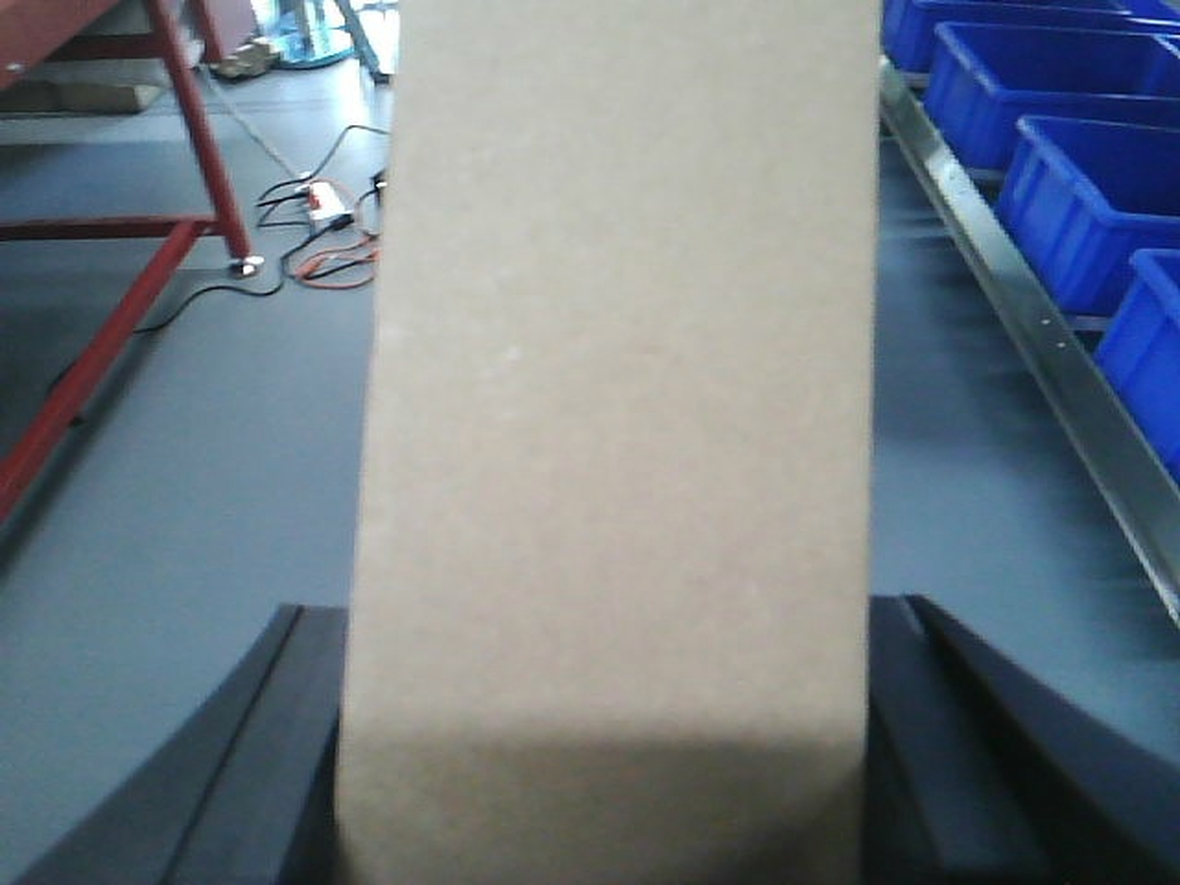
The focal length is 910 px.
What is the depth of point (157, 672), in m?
1.361
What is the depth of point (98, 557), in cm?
154.3
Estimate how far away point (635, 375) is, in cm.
8.0
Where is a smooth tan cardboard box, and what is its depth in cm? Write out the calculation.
Pixel: (618, 408)
Edges: (364, 437), (870, 448)
Apparent size = sqrt((870 - 364)^2 + (448 - 437)^2) = 506 px
Real size ≈ 4.4 cm
Depth = focal length * real size / apparent size = 910 * 4.4 / 506 = 7.9 cm
